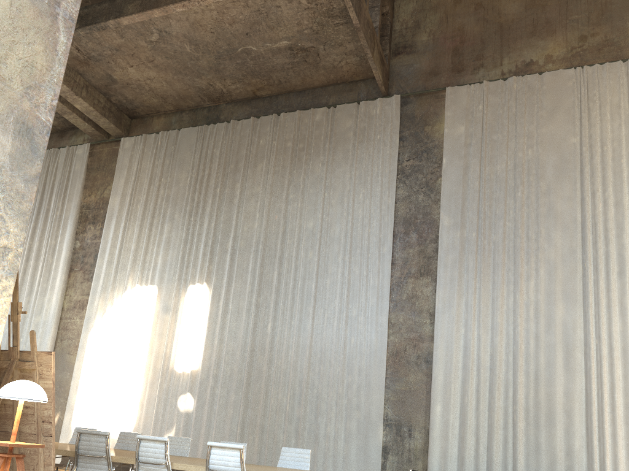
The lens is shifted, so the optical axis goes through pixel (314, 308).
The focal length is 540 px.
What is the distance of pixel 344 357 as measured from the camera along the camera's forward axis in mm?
10689

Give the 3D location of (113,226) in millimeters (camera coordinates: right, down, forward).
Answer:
(-5180, -2109, 13901)

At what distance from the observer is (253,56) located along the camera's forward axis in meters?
12.1

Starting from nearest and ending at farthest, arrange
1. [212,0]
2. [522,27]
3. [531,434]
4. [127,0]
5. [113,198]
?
1. [531,434]
2. [212,0]
3. [127,0]
4. [522,27]
5. [113,198]

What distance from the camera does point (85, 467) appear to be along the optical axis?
241 inches

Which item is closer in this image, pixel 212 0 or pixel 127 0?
pixel 212 0

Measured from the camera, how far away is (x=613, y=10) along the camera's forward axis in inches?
424

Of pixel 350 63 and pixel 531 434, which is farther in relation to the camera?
pixel 350 63

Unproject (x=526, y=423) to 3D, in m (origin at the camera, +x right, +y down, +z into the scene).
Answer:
(3.63, 1.97, 9.24)

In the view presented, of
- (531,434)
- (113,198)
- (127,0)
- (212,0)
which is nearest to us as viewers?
(531,434)

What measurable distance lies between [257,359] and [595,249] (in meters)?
6.82

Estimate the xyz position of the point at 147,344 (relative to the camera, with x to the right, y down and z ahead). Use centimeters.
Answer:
(-387, 84, 1252)

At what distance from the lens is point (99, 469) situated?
6064 mm

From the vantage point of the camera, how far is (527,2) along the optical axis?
11498mm

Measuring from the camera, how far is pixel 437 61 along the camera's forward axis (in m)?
11.9

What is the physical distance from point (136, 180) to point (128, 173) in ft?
1.50

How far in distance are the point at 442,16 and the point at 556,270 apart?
659 centimetres

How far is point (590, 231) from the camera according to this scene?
9.69 m

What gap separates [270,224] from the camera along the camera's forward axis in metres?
12.2

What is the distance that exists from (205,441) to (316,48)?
873cm

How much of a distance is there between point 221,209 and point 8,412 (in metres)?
9.64

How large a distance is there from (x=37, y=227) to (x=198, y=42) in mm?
7049

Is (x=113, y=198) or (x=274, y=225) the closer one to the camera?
(x=274, y=225)
